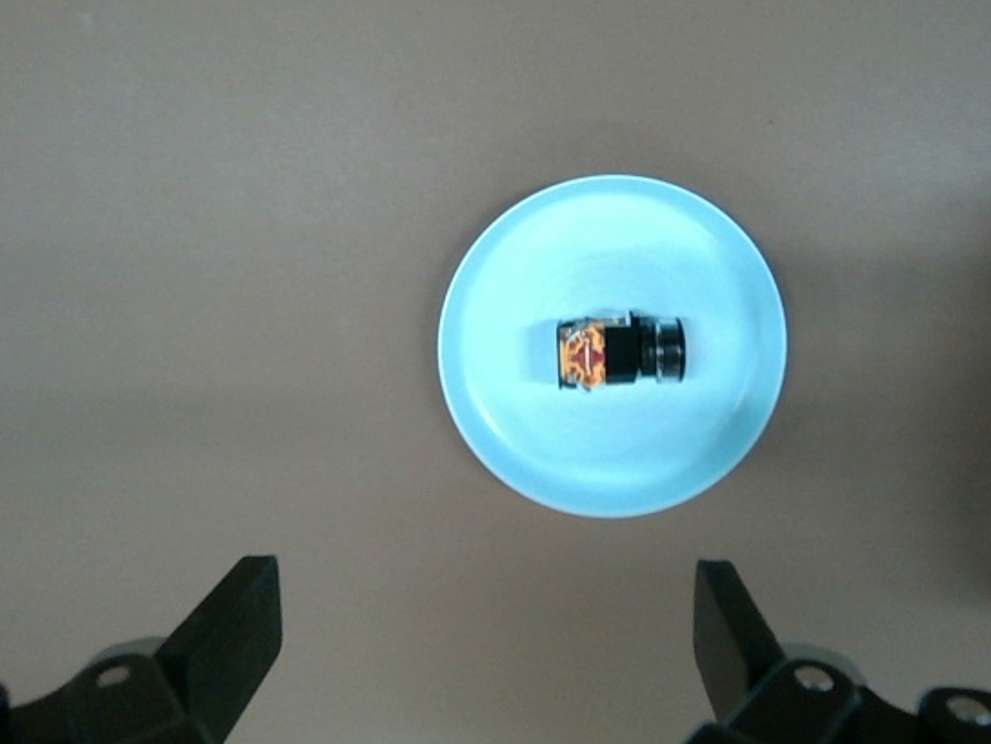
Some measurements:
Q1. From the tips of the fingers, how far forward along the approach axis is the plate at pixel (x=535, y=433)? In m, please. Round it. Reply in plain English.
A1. To be level with the plate at pixel (x=535, y=433), the gripper must still advance 0.23 meters.

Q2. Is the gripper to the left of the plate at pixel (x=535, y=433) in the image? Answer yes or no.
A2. Yes.

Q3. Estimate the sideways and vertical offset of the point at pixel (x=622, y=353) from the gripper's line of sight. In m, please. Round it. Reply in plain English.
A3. Centering the claw on the point at pixel (x=622, y=353) means moving it 0.06 meters to the right and 0.03 meters up.

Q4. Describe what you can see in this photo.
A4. A light blue round plate sits on a plain greyish-brown surface, with a small black and orange part lying in it. The part has a clear-looking section at one end and a round black section at the other. Two black gripper fingers reach in from the bottom corners.

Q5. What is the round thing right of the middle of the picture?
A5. A light blue plate

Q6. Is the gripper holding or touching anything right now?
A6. No, its jaws are open with nothing between them.

